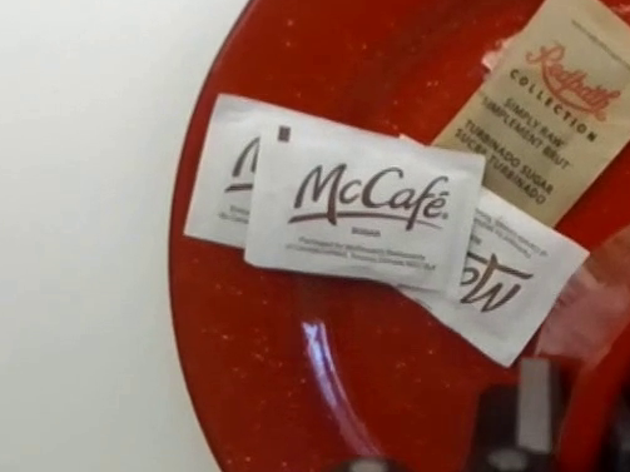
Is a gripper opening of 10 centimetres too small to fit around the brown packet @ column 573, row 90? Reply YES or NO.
NO

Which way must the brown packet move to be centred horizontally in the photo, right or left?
left

